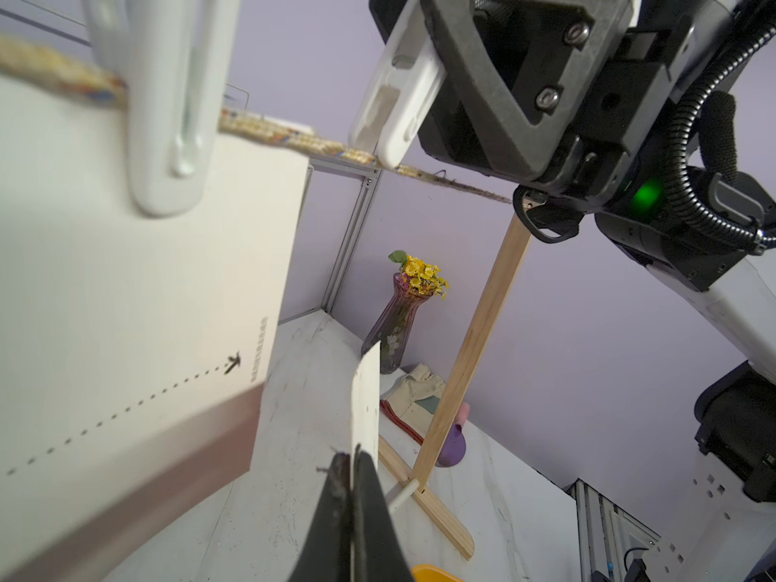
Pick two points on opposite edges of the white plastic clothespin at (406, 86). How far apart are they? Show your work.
Real size ≈ 2.2 cm
Opposite edges: (375, 73), (434, 98)
Size in the image = sqrt((434 - 375)^2 + (98 - 73)^2) = 64 px
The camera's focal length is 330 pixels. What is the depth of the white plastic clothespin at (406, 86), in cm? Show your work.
Depth = focal length * real size / size in the image = 330 * 2.2 / 64 = 11.3 cm
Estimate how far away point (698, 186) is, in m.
0.174
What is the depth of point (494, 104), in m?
0.113
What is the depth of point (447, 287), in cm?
72.1
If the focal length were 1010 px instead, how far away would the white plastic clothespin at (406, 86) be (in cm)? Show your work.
Depth = focal length * real size / size in the image = 1010 * 2.2 / 64 = 34.7 cm
